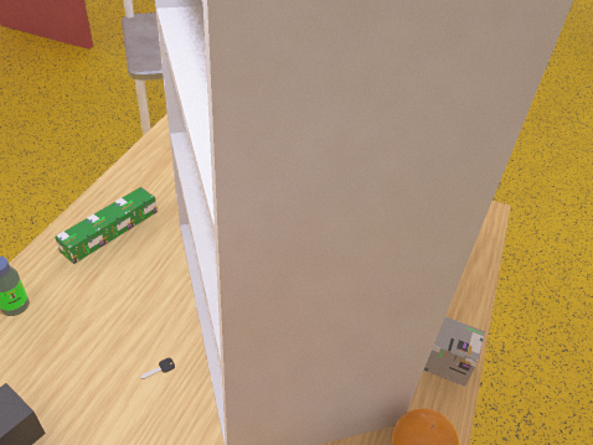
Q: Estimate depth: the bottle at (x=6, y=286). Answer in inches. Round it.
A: Its depth is about 33 inches.
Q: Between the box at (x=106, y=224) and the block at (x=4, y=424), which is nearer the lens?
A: The block.
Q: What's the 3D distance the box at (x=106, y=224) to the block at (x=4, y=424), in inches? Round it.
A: approx 15 inches
